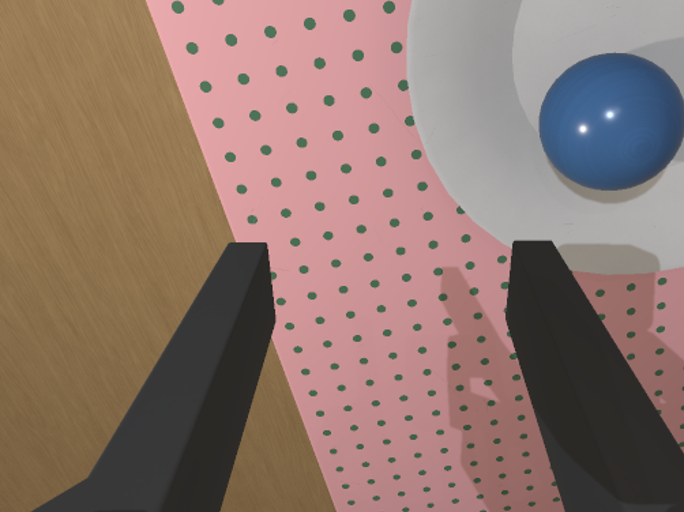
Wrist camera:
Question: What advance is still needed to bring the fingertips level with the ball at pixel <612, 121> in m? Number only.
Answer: 0.105

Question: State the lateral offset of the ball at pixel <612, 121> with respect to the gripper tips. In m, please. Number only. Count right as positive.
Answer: 0.082

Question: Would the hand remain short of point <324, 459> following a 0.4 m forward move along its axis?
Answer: No

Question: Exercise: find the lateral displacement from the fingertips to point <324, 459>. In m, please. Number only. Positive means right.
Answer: -0.042

